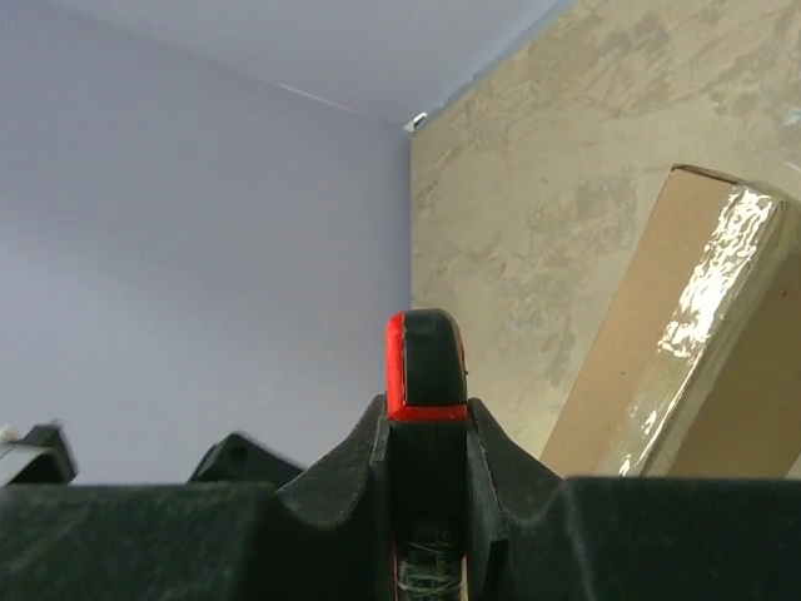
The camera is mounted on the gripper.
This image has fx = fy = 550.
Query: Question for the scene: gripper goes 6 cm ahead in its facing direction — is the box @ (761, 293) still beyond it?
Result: Yep.
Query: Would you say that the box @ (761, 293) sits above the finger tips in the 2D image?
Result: Yep.
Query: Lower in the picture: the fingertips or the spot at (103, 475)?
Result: In the picture, the spot at (103, 475) appears lower than the fingertips.
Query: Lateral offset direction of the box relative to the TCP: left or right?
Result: I'm going with right.
